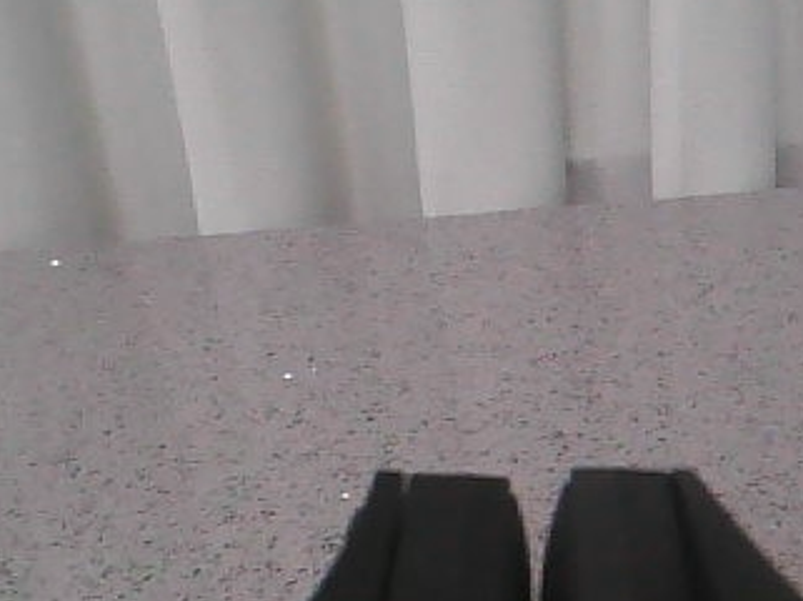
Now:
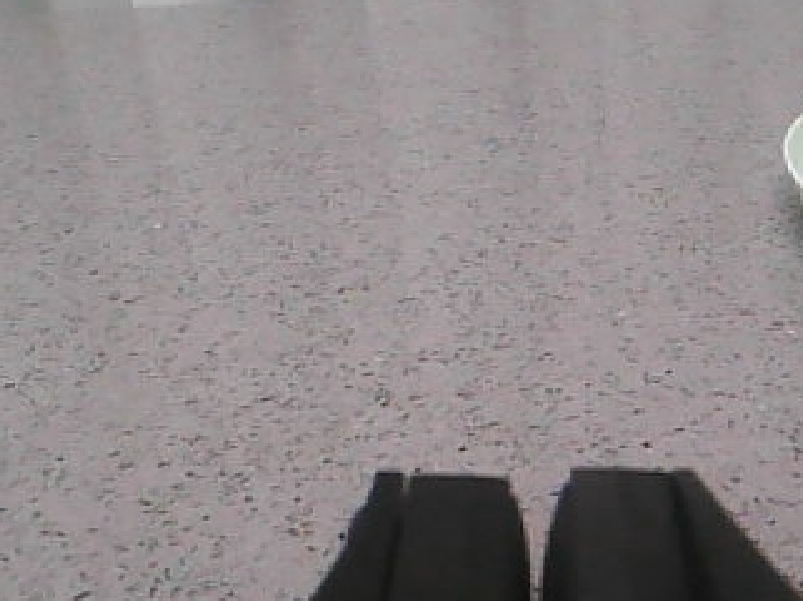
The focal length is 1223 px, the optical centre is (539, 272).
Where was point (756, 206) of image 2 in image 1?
out of view
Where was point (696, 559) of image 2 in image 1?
on the gripper
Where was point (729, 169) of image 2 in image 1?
out of view
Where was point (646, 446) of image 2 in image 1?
out of view
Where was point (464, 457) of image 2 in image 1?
out of view
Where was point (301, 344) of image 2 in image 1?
out of view
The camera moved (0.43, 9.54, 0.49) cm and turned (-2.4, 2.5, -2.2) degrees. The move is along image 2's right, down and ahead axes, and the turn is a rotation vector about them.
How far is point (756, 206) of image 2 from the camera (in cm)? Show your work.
Same point in image 1: out of view, so can't triangulate
Depth ≈ 40.0 cm
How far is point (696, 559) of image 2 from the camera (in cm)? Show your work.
Same point in image 1: it moves with the camera, so can't triangulate
Depth ≈ 9.8 cm
